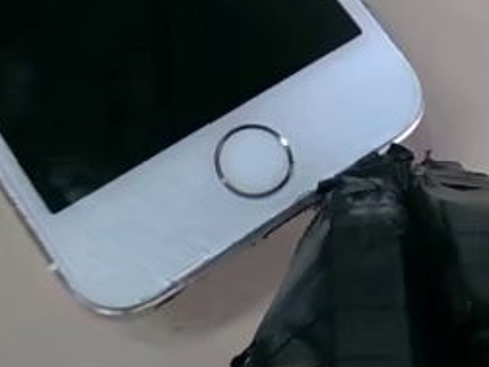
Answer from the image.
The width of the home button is 0.011m.
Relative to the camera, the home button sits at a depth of 0.107m.
